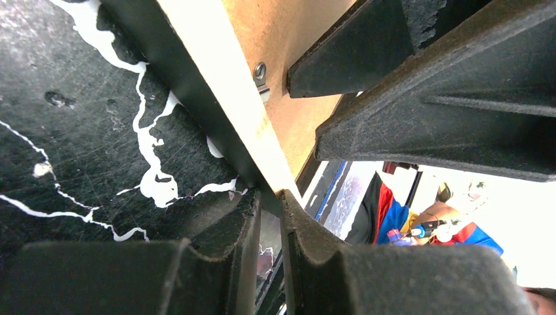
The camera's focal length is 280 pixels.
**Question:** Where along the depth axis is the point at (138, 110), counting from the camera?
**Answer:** 79 millimetres from the camera.

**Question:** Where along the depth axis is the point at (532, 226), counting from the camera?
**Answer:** 1853 millimetres from the camera.

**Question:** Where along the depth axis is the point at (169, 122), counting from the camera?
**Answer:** 90 millimetres from the camera.

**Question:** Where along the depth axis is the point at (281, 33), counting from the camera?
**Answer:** 123 millimetres from the camera.

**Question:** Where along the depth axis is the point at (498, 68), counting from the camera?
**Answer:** 77 millimetres from the camera.

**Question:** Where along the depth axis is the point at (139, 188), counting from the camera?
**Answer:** 90 millimetres from the camera.

